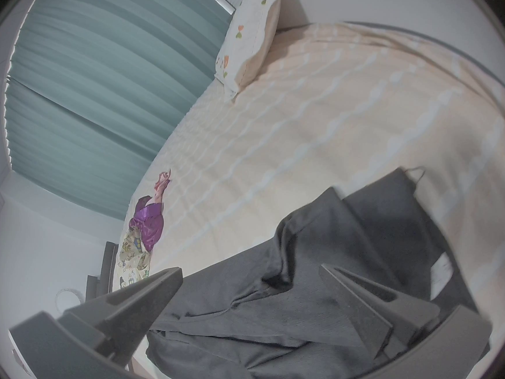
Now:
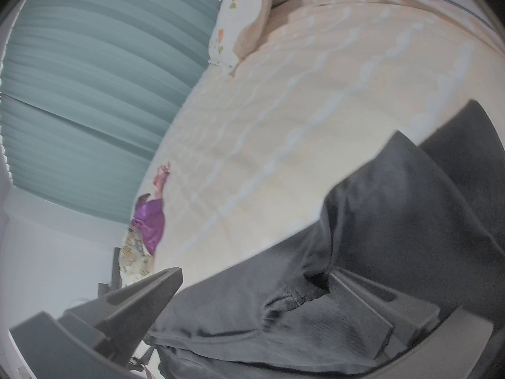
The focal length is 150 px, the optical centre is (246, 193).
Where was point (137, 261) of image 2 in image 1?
[135, 256]
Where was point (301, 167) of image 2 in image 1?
[268, 200]
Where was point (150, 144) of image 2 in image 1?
[153, 145]
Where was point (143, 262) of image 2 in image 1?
[141, 258]
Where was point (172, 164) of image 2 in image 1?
[173, 172]
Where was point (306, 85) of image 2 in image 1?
[285, 132]
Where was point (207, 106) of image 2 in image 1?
[208, 125]
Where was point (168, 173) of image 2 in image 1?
[169, 180]
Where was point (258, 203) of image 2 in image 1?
[238, 221]
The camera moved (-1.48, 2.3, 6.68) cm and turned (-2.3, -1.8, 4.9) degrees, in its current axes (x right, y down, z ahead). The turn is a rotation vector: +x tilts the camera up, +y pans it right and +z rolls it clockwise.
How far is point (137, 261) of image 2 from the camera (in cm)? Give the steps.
Same point in image 1: (135, 256)
Lens distortion: too large to triangulate
Depth by eye ≈ 36.5 cm
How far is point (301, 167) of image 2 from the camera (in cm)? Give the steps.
Same point in image 1: (268, 200)
Lens distortion: small
With the camera's turn undone = (268, 200) rotated by (2.3, 1.8, -4.9) degrees = (273, 192)
Shift in x = 273 − 301 = -28 px
Pixels from centre = 273 − 246 = 27 px
Depth = (focal length × move right − pixels from centre × move ahead) / shift = (150 × (-1.48) − 27 × 6.68) / (-28) = (-222 − 180.36) / (-28) = -402.36 / (-28) = 14.4 cm
